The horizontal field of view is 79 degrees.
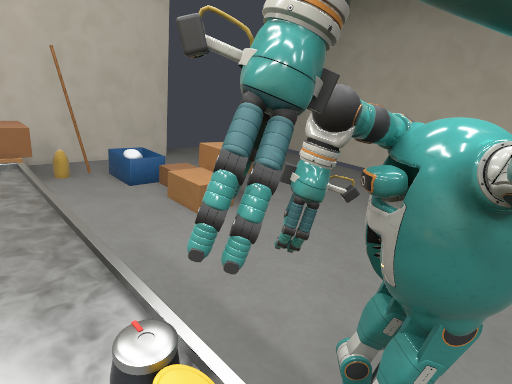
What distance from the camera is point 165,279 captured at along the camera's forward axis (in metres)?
2.127

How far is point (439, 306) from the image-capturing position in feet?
2.342

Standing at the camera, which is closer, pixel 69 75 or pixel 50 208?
pixel 50 208

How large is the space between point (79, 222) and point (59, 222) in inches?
3.62

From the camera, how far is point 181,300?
193.8cm

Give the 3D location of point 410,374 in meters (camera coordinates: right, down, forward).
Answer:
(0.401, 0.474, 0.801)

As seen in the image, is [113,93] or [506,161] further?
[113,93]

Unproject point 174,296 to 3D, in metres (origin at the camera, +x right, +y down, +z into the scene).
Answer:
(-0.519, 0.666, 1.967)

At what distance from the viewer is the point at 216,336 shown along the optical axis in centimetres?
168.7

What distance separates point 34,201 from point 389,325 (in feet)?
4.022

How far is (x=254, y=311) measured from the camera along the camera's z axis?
1914 millimetres

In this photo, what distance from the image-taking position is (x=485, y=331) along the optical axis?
1.969m

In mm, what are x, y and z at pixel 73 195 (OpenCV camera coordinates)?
(-2011, 39, 3401)

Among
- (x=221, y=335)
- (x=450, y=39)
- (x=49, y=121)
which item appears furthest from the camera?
(x=450, y=39)

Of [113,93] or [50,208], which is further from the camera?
[113,93]

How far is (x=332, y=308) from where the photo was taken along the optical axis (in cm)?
202.3

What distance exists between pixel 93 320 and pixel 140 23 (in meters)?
5.294

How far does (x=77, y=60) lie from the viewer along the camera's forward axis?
4322 mm

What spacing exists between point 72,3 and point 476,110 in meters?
6.351

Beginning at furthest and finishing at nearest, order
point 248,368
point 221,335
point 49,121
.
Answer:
point 49,121 > point 221,335 > point 248,368

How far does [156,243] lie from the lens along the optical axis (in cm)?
258.8

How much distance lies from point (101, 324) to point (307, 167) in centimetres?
45.7

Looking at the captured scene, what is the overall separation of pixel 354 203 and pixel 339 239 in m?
1.313
